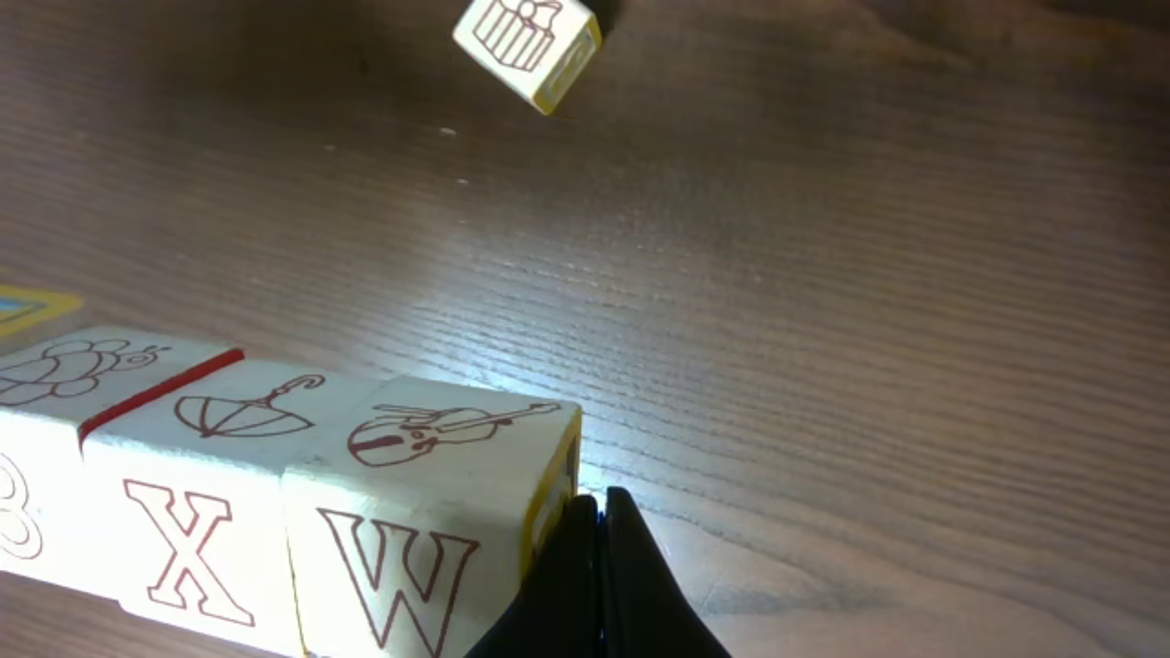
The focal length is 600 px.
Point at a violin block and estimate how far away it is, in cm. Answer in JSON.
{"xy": [428, 494], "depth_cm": 7.7}
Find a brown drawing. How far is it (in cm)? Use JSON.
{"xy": [59, 375], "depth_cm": 10.0}
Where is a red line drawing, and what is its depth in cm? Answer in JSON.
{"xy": [392, 439], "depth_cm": 8.9}
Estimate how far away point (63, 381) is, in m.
0.098
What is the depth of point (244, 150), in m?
0.216
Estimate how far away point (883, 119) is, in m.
0.188
